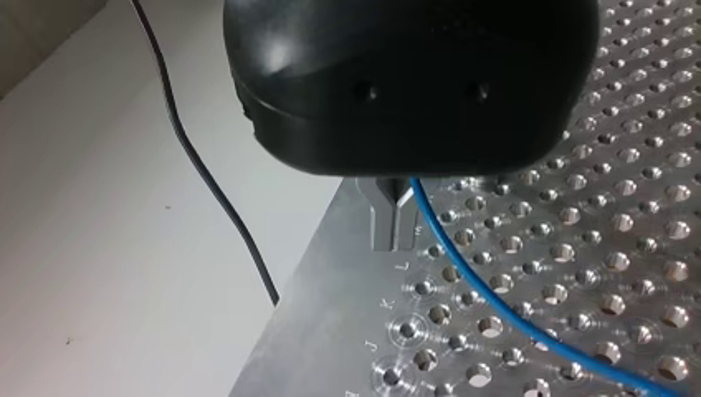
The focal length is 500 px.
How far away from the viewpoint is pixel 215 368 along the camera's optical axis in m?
0.978

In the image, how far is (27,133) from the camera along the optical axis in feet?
5.802

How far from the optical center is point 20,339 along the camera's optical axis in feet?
3.809

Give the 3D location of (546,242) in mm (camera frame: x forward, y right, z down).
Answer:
(212, 80, 12)

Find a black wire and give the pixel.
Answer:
[210,181]

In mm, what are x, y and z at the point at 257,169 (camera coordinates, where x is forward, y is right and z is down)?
(1327, -262, -118)

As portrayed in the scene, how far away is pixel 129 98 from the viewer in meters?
1.761

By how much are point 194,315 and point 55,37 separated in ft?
5.569

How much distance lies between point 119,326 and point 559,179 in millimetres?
1106

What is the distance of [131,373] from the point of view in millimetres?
1025

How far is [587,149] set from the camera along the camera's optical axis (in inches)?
9.42

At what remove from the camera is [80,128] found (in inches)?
67.39

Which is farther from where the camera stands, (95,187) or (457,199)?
(95,187)

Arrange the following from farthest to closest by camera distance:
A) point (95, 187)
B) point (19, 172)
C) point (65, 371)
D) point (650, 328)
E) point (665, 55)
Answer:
point (19, 172) > point (95, 187) > point (65, 371) > point (665, 55) > point (650, 328)

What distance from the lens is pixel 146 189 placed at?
141.0 centimetres

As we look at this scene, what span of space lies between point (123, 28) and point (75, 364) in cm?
161.3

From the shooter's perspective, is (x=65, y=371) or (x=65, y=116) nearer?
(x=65, y=371)

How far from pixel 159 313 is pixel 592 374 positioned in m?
1.077
